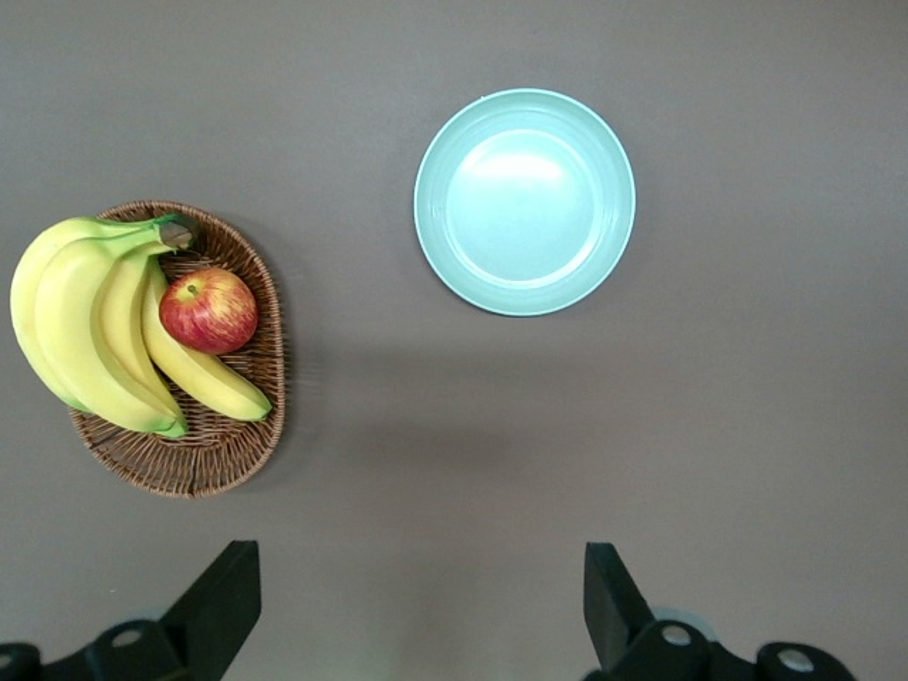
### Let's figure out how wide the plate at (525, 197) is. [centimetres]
19.7

